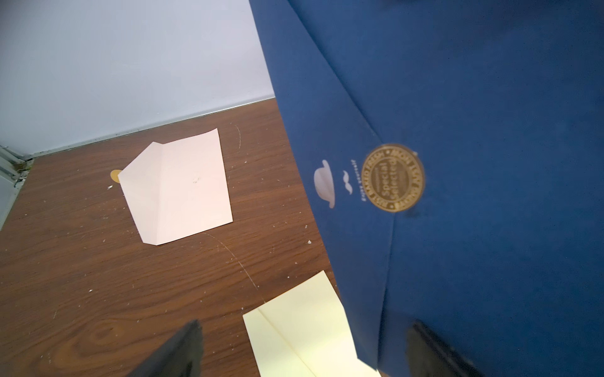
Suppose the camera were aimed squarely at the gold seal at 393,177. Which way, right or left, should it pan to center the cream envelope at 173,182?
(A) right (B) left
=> (B)
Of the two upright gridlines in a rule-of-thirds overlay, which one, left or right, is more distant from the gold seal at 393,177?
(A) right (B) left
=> (B)
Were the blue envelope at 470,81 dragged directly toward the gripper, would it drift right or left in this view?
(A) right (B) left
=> (B)
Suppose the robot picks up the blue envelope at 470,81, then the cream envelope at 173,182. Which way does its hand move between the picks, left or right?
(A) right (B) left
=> (B)
